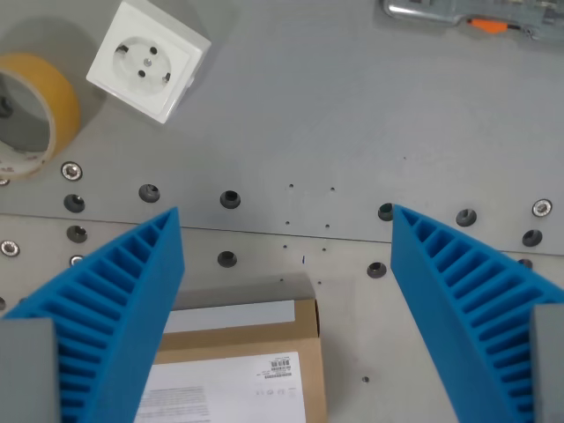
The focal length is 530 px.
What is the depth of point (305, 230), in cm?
48.3
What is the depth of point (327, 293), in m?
0.512
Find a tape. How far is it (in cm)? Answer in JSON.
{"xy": [32, 136], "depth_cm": 44.2}
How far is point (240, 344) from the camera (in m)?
0.461
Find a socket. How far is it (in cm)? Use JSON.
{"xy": [150, 56], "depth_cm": 38.5}
